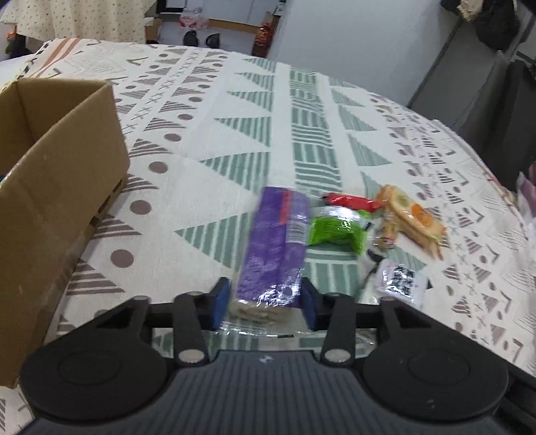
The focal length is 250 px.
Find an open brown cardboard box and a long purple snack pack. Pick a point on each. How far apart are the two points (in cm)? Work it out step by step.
Open brown cardboard box: at (57, 187), depth: about 10.3 cm
Long purple snack pack: at (273, 248), depth: about 15.1 cm
Gap in the image plane: about 12.6 cm
Depth gap = 15.1 - 10.3 = 4.8 cm
Straight-line distance = sqrt(gap in the image plane^2 + depth gap^2) = sqrt(12.6^2 + 4.8^2) = 13.5 cm
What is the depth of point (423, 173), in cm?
34.3
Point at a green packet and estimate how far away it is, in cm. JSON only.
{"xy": [337, 231], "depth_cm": 20.2}
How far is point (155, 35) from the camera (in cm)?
130.7
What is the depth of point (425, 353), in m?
0.052
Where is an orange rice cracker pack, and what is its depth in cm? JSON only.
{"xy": [415, 218], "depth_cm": 23.9}
